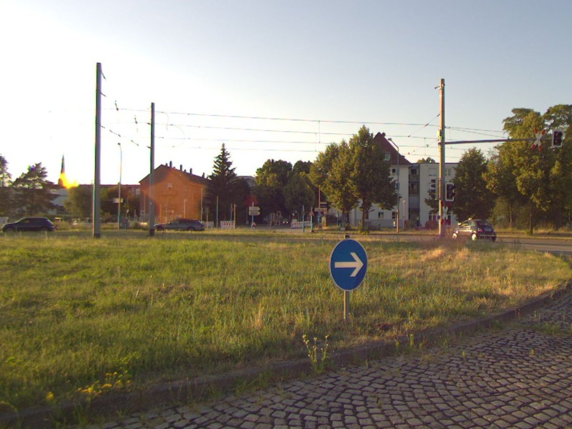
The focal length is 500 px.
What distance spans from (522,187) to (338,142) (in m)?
31.0

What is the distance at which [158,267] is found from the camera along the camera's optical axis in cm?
993

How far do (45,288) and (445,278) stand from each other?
21.8ft

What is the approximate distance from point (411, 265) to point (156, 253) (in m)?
6.21

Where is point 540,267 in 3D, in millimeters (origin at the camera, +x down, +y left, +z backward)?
(1182, -5947, -11147)

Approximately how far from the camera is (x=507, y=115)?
174 ft

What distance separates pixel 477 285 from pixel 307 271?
2918 mm

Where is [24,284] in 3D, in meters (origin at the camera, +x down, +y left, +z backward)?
(1.00, 3.90, -7.79)

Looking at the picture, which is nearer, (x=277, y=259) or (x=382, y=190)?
(x=277, y=259)

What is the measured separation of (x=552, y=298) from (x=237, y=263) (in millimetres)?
5735

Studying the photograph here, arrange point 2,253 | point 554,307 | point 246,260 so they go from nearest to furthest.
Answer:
point 554,307 → point 246,260 → point 2,253

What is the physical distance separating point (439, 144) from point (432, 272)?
18.0 m

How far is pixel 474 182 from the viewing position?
60.1m

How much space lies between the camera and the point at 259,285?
7830 millimetres

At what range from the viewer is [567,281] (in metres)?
9.36

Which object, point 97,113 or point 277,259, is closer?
point 277,259

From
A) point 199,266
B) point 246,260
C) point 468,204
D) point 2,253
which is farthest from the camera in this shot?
point 468,204

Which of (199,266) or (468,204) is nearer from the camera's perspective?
(199,266)

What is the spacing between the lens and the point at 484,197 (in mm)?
58797

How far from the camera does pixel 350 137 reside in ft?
196

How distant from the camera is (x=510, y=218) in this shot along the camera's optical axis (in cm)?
6837

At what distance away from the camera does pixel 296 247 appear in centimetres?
1505

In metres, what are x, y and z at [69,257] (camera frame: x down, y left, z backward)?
(0.91, 4.82, -11.54)
